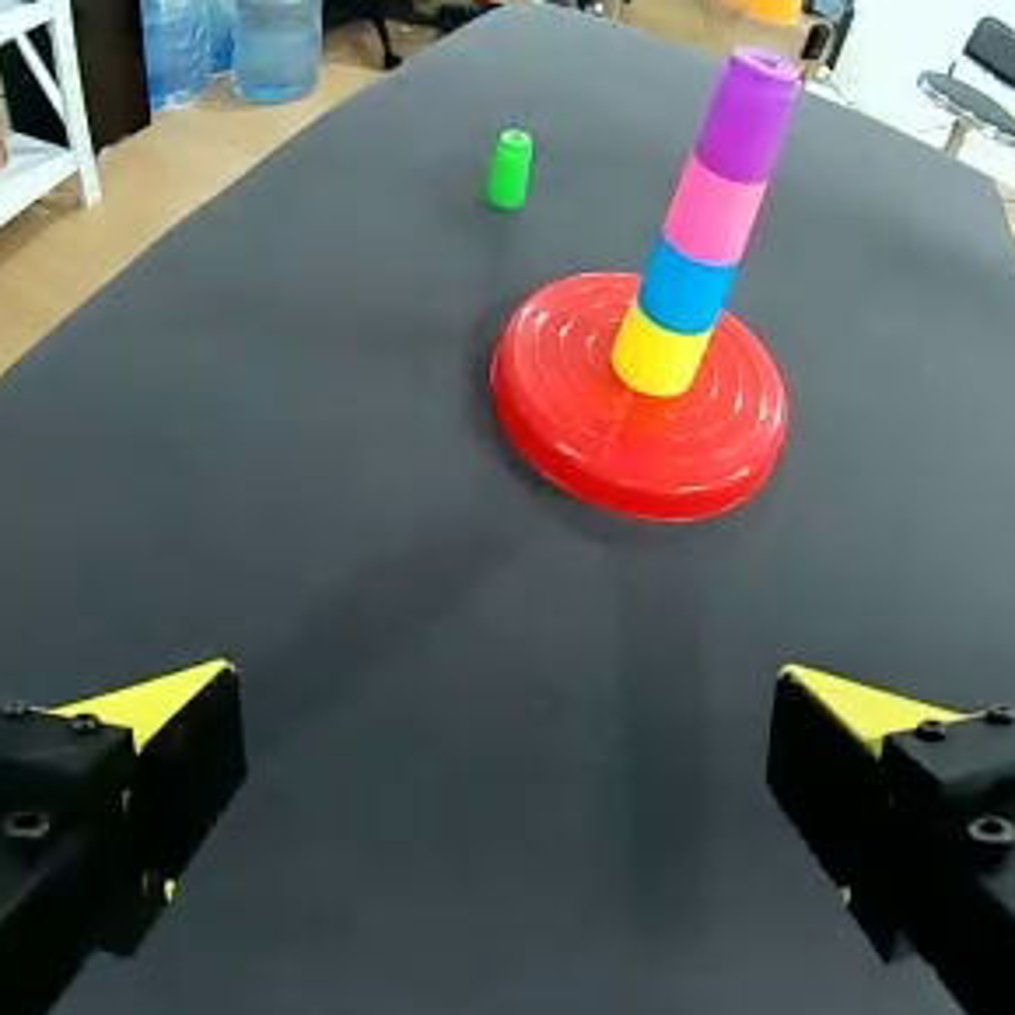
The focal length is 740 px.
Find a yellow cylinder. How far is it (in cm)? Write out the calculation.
Pixel: (659, 358)
Edge pixels: (616, 340), (698, 370)
Size in the image = √((698 - 616)² + (370 - 340)²) = 87 px
Physical size ≈ 4.6 cm
Depth = focal length × physical size / size in the image = 740 × 4.6 / 87 = 39.1 cm
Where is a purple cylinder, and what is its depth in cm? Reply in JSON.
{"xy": [754, 103], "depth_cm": 27.1}
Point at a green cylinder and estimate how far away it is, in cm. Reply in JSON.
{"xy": [512, 155], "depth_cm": 50.6}
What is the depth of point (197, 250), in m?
0.46
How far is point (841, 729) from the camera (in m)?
0.09
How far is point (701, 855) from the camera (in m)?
0.26
